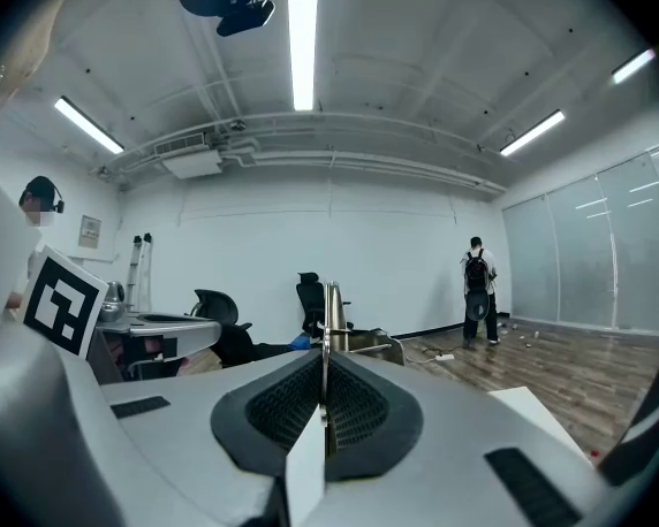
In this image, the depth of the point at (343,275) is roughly 260 cm.
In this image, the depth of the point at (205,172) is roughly 219 cm.
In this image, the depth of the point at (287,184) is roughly 258 cm.
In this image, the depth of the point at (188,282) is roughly 221 cm.
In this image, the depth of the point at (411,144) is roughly 268 cm.
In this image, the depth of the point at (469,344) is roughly 206 cm.
